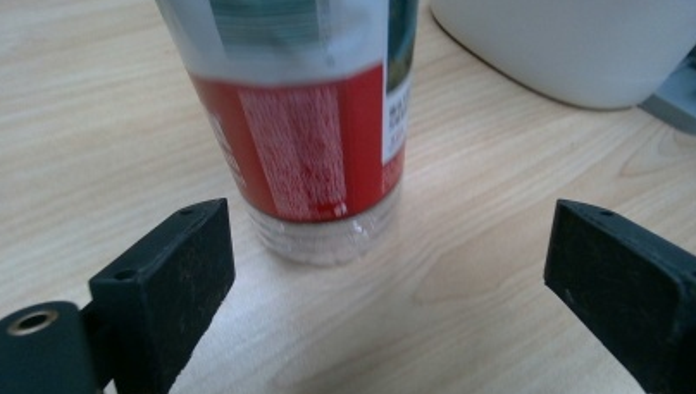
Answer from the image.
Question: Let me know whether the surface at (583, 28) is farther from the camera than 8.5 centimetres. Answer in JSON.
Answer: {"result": true}

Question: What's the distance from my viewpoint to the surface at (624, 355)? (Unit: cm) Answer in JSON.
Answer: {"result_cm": 7.2}

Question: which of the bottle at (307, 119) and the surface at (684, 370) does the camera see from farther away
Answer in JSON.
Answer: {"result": "bottle at (307, 119)"}

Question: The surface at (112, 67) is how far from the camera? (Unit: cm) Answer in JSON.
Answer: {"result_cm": 23.8}

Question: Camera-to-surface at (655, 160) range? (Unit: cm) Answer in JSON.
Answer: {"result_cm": 19.0}

